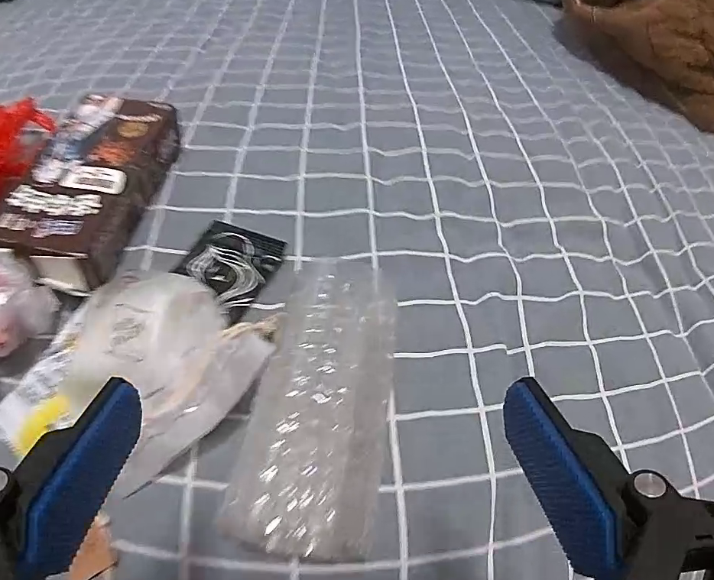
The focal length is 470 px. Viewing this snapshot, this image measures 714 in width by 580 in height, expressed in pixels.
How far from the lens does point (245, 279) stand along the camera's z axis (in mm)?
283

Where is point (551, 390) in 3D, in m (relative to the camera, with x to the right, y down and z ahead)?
(0.115, 0.060, 0.258)

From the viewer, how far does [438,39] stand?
0.558 m

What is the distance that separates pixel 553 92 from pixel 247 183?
0.383 meters

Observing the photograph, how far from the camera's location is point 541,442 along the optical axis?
0.307 ft

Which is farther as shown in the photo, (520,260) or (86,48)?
(86,48)

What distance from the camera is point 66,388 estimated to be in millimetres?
209

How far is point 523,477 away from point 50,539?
219 millimetres

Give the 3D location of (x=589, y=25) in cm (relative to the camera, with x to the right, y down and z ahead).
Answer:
(34.0, -36.8, 53.7)

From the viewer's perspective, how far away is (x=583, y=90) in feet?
1.661

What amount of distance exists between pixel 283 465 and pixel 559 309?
0.206 m

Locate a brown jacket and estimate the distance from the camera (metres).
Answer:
[688, 49], 0.435 metres

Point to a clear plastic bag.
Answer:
[162, 338]

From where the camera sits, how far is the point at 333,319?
0.229 meters

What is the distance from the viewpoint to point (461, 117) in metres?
0.422

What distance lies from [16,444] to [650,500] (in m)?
0.267

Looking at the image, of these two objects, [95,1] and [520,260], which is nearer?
[520,260]

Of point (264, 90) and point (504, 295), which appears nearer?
point (504, 295)

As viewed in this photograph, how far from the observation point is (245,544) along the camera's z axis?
0.613 ft
